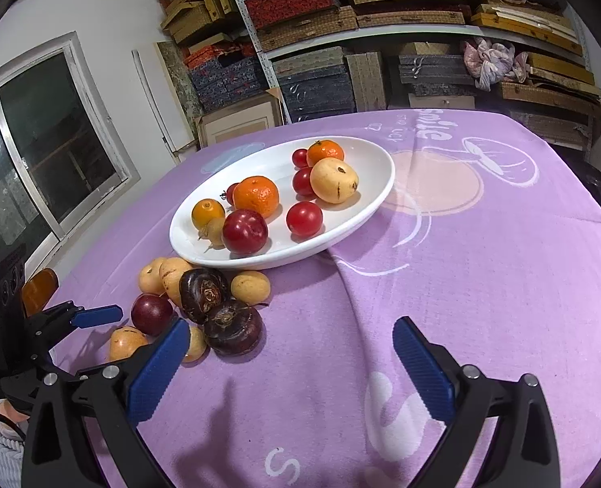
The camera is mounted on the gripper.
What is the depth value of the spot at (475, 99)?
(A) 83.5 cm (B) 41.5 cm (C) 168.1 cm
A
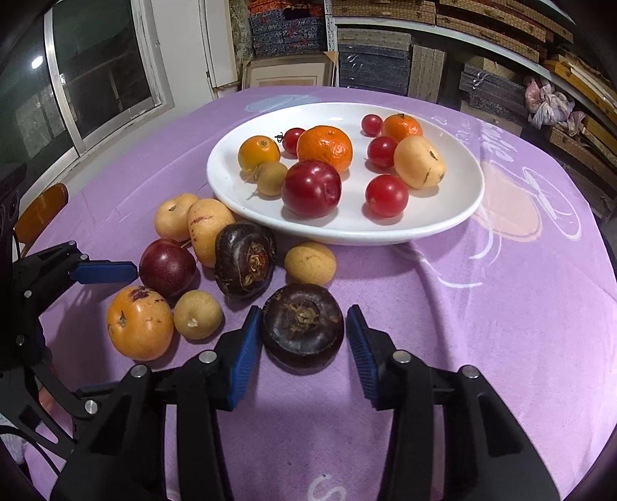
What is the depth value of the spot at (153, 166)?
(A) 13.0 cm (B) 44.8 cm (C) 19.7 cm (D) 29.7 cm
D
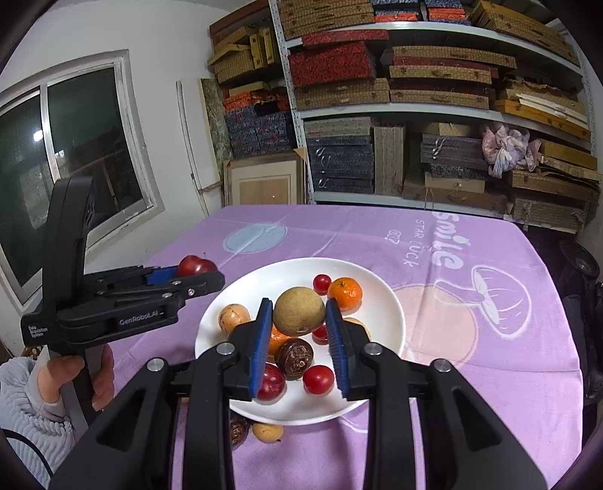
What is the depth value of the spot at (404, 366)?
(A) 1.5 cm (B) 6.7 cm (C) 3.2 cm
B
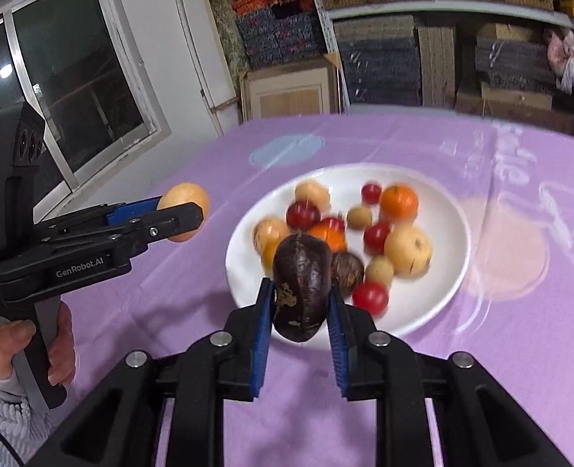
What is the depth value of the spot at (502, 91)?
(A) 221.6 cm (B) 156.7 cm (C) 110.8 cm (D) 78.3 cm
D
